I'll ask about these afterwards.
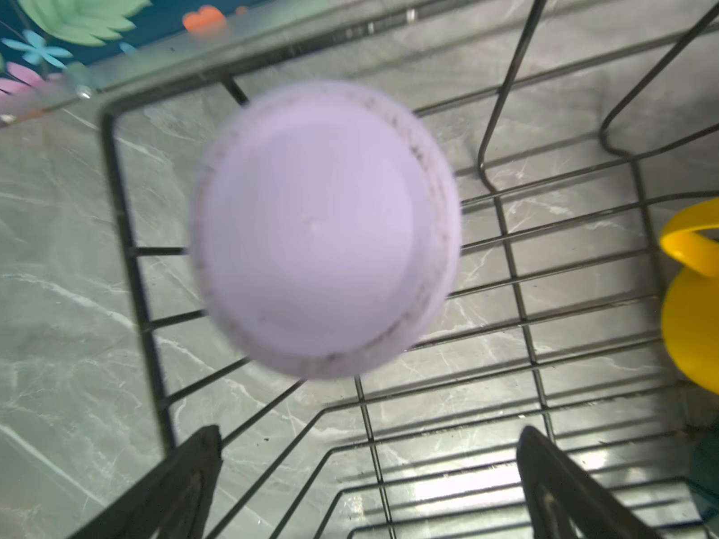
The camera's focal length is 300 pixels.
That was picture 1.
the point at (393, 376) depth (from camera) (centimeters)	21.3
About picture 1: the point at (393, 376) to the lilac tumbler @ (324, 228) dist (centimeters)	17.3
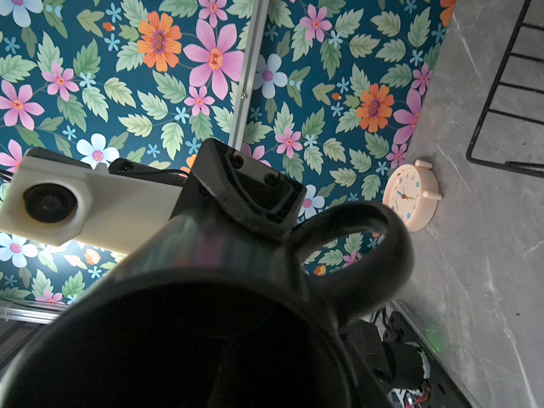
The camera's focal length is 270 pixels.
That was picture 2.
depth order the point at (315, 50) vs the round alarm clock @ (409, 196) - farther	point at (315, 50)
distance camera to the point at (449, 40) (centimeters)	51.9
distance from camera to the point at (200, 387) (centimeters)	7.1
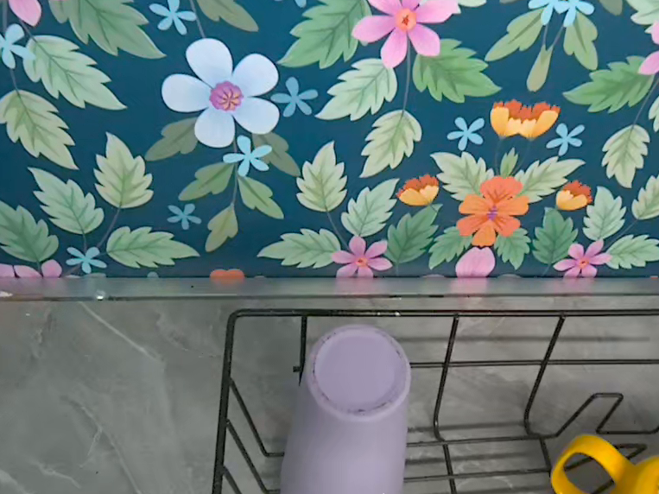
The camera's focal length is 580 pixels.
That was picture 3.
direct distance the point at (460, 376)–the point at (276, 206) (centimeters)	21.9
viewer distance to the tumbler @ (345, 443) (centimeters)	32.9
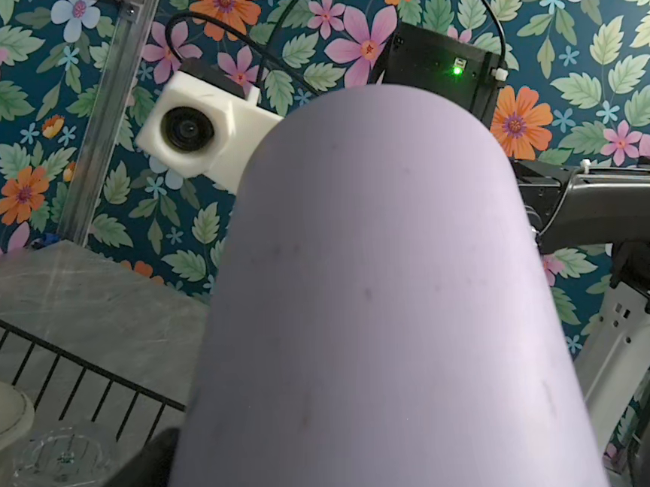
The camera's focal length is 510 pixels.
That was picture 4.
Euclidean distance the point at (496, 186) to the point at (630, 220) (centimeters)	32.3
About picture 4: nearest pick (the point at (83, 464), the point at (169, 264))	point at (83, 464)
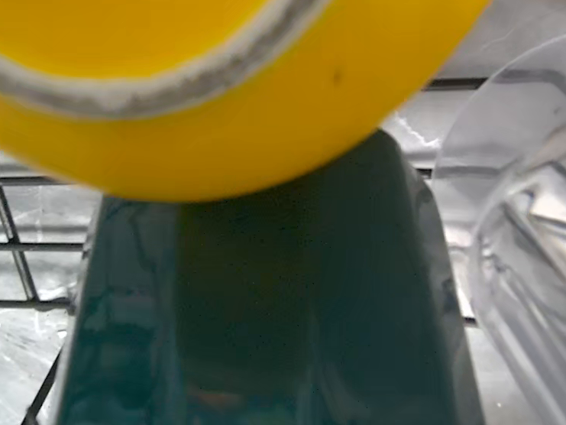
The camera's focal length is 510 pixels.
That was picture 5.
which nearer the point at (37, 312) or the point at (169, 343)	point at (169, 343)
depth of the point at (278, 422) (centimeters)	6.9
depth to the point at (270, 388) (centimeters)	7.1
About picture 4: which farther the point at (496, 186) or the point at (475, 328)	point at (496, 186)
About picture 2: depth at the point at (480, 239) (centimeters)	37.6
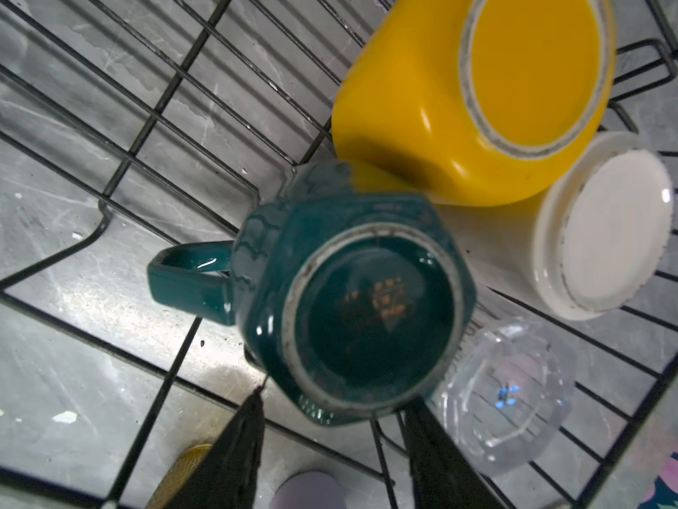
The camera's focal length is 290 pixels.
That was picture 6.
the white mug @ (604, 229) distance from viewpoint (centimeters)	12.8
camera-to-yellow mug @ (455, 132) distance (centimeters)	8.3
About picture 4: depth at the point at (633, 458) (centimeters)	64.7
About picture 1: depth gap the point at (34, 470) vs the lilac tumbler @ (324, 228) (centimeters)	19.0
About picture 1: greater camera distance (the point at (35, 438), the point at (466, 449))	point at (35, 438)
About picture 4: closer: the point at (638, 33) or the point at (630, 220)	point at (630, 220)
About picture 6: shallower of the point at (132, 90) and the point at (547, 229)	point at (547, 229)
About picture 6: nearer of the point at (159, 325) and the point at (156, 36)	point at (156, 36)
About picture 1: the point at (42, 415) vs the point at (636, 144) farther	point at (42, 415)
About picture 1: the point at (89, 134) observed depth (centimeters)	24.6
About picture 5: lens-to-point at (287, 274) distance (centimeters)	7.8
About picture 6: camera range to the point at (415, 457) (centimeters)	8.3
